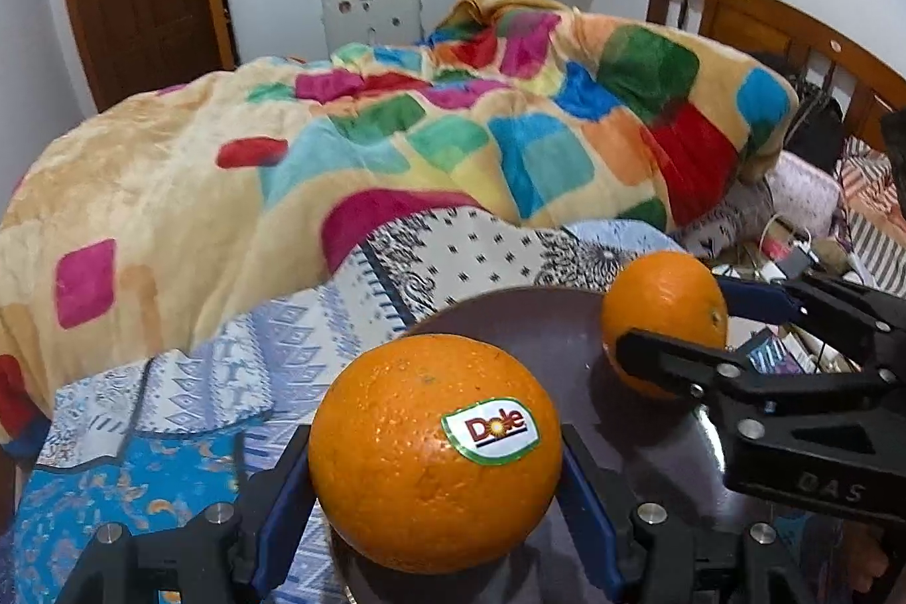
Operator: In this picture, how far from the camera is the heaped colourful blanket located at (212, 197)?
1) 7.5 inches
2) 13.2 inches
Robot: 2) 13.2 inches
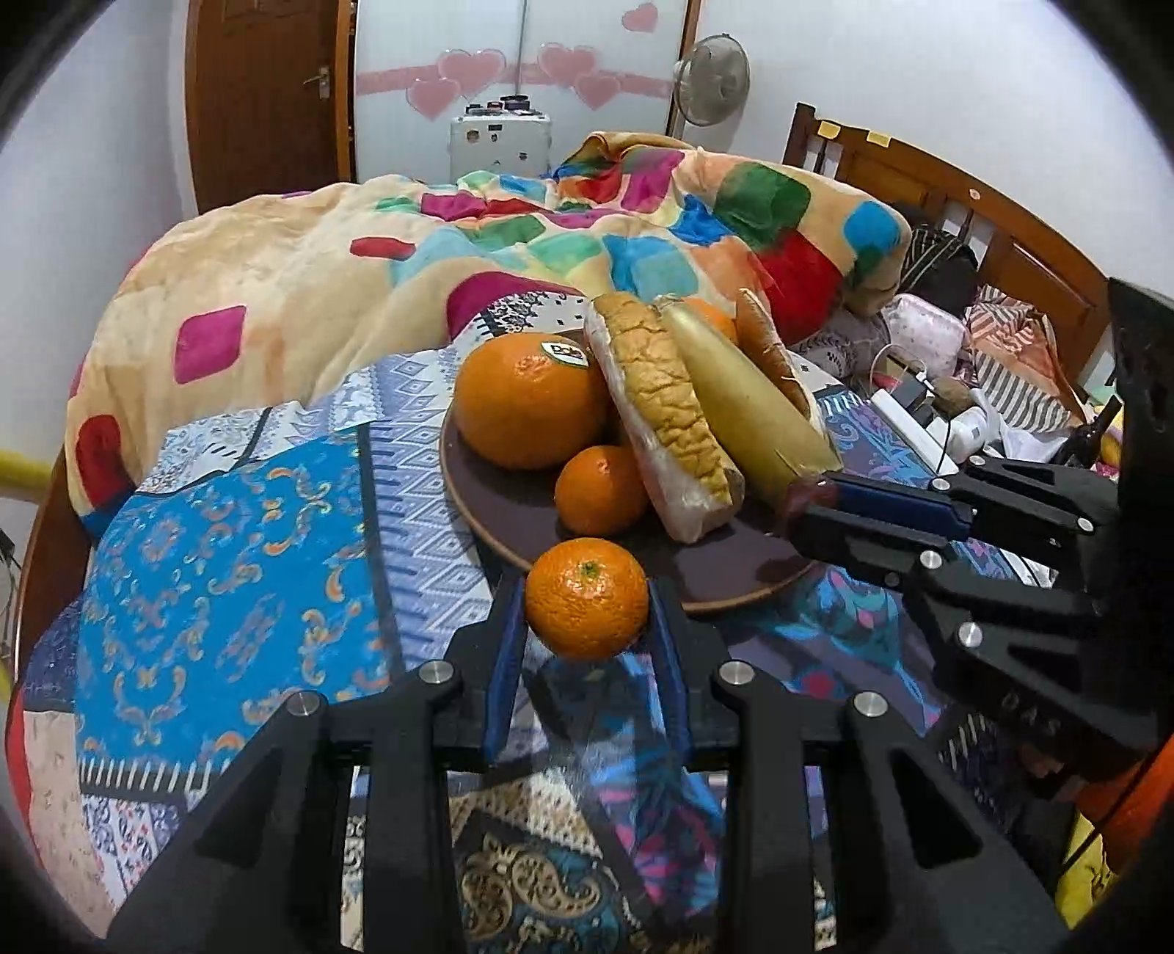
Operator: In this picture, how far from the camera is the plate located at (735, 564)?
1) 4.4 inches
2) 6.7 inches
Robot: 2) 6.7 inches
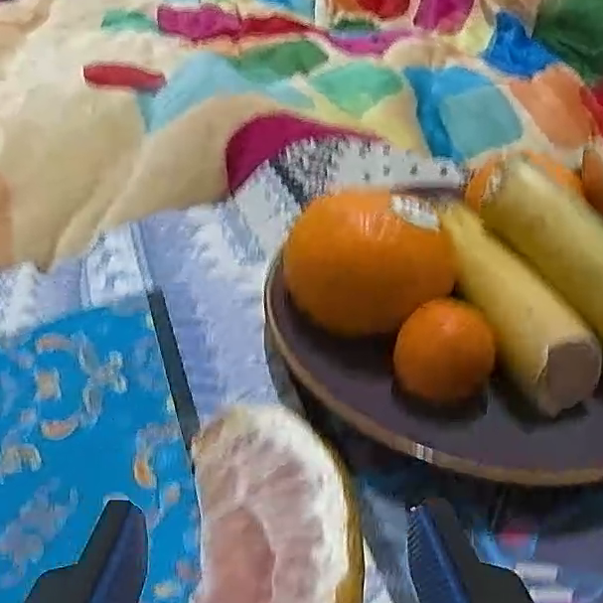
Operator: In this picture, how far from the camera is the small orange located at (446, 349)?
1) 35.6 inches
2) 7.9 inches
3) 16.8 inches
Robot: 2) 7.9 inches
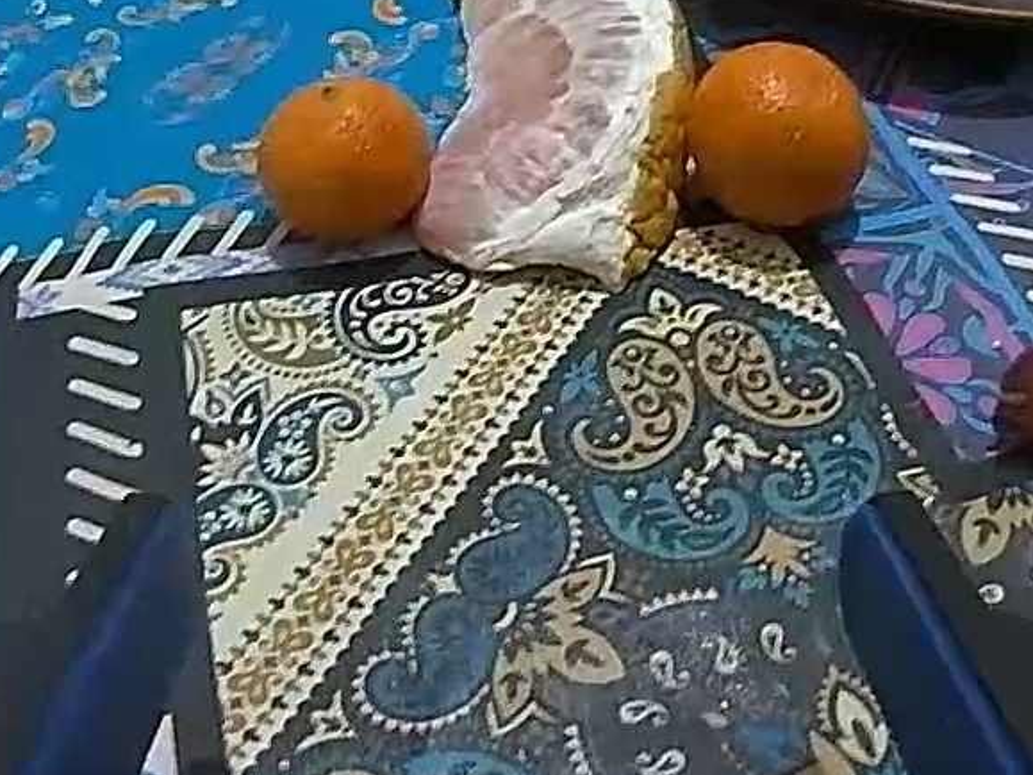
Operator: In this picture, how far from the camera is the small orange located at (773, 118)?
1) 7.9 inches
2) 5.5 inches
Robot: 1) 7.9 inches
